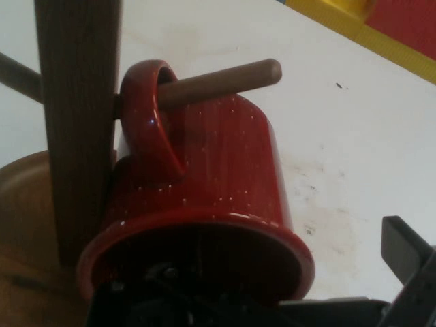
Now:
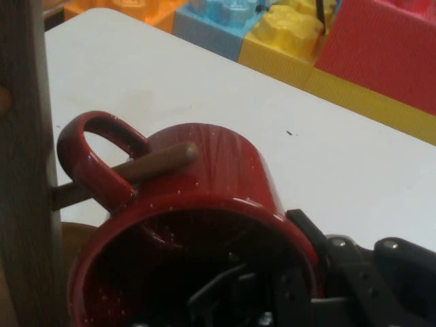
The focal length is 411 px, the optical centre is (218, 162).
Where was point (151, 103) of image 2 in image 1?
[195, 40]
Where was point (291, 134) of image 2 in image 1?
[340, 87]
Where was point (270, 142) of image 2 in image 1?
[316, 93]
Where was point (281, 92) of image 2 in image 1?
[332, 43]
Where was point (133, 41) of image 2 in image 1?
out of view
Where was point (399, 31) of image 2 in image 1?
out of view
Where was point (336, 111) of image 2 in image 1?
[389, 68]
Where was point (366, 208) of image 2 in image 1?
[412, 171]
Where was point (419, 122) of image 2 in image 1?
out of view
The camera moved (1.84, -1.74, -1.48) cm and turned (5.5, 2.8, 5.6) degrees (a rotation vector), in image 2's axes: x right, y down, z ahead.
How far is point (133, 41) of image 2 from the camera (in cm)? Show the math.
Same point in image 1: out of view, so can't triangulate
Estimated depth ≈ 55.5 cm
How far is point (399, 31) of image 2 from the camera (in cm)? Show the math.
Same point in image 1: out of view, so can't triangulate
Estimated depth ≈ 72.2 cm
